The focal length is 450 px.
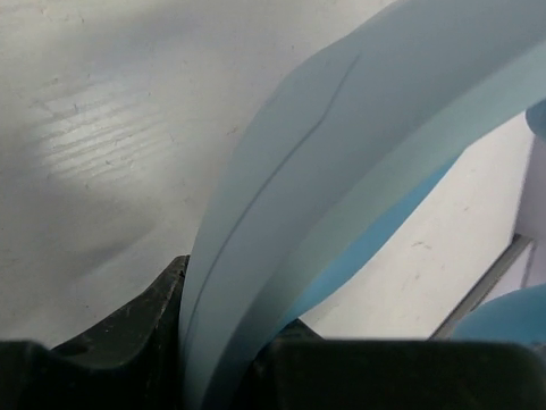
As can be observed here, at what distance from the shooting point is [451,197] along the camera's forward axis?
0.379 meters

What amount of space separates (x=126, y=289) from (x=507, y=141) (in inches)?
15.81

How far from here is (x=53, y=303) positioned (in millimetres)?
142

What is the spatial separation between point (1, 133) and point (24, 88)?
14 mm

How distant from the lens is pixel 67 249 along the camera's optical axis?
13.9cm

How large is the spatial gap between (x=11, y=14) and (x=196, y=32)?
0.197ft

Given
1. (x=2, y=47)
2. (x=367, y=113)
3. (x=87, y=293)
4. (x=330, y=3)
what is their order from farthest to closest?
(x=330, y=3), (x=87, y=293), (x=2, y=47), (x=367, y=113)

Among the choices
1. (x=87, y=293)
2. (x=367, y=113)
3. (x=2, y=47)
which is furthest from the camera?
(x=87, y=293)

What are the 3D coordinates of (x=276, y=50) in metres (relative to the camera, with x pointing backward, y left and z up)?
(-0.182, -0.001, 0.062)

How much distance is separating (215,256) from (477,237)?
0.446 meters

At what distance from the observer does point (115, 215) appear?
0.490 feet

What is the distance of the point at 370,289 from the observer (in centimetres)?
32.2

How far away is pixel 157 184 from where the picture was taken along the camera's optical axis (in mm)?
159

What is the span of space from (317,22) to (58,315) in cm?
15.6

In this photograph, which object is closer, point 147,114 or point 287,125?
point 287,125

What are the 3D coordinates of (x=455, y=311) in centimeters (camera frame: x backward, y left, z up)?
(-50.3, -19.9, -11.7)

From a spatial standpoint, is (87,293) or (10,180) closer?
(10,180)

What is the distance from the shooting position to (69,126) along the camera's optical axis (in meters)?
0.129

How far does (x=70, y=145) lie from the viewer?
0.428ft

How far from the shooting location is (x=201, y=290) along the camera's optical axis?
0.080 meters

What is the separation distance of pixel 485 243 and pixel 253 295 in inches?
19.32

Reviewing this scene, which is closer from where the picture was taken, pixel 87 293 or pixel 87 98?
pixel 87 98

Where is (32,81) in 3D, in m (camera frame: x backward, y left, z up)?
(-0.117, 0.066, 0.034)
